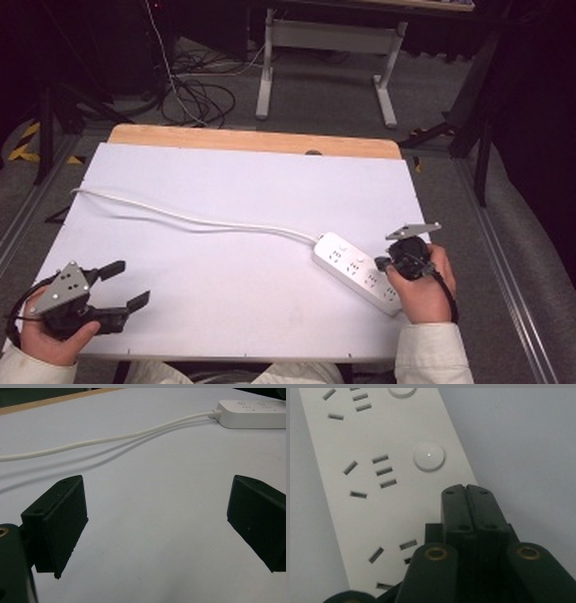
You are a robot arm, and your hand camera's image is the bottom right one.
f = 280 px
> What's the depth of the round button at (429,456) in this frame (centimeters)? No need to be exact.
~13 centimeters
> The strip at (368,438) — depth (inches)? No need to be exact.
~5 inches
